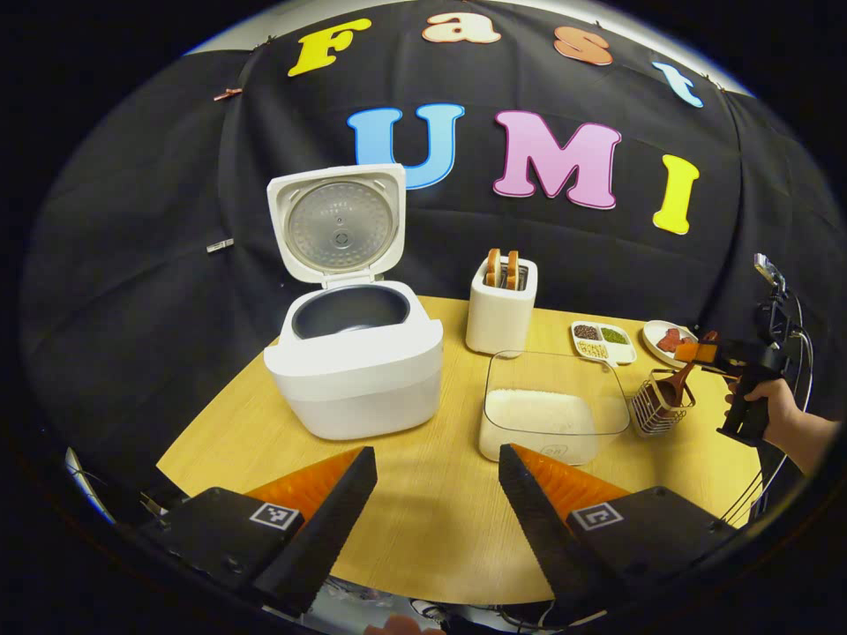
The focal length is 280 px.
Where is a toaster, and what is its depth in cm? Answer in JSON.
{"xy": [501, 304], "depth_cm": 48.9}
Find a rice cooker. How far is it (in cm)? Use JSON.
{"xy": [355, 353], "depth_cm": 30.0}
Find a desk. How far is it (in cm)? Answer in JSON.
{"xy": [432, 520], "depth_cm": 27.4}
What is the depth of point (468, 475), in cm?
33.9
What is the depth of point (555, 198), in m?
0.62
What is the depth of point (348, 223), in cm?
45.6
